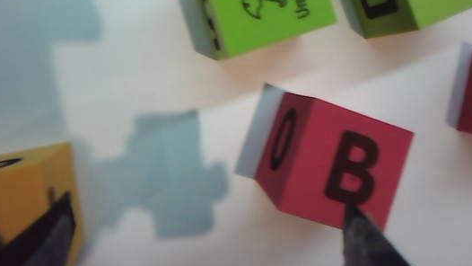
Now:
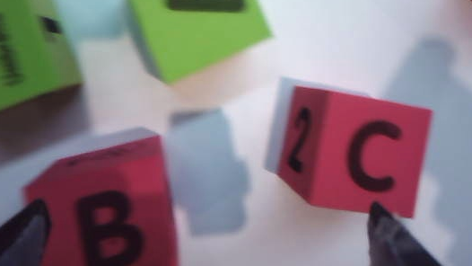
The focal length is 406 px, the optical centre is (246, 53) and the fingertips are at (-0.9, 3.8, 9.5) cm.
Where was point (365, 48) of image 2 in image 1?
out of view
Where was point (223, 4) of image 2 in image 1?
out of view
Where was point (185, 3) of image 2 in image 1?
out of view
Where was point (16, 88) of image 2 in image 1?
[304, 21]
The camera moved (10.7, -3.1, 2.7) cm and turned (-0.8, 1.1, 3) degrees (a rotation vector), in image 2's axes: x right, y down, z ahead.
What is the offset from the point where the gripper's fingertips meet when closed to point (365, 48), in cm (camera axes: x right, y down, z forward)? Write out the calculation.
Same point in image 1: out of view, so can't triangulate
Depth by eye ≈ 23.6 cm
Right of the camera = (x − centre x) × depth / focal length = (365 − 246) × 23.6 / 406 = 6.9 cm
Down from the camera = (y − centre y) × depth / focal length = (48 − 53) × 23.6 / 406 = -0.3 cm
Offset = (right, down, depth) − fingertips = (6.9, -0.3, 23.6) − (-0.9, 3.8, 9.5) = (7.8, -4.1, 14.1) cm
Is that point where the fingertips would close? no
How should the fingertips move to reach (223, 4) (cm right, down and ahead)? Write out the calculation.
Same point in image 1: out of view, so can't triangulate
Depth by eye ≈ 16.9 cm
Right of the camera = (x − centre x) × depth / focal length = (223 − 246) × 16.9 / 406 = -1.0 cm
Down from the camera = (y − centre y) × depth / focal length = (4 − 53) × 16.9 / 406 = -2.0 cm
Offset = (right, down, depth) − fingertips = (-1.0, -2.0, 16.9) − (-0.9, 3.8, 9.5) = (-0.1, -5.8, 7.4) cm
Is that point where the fingertips would close? no
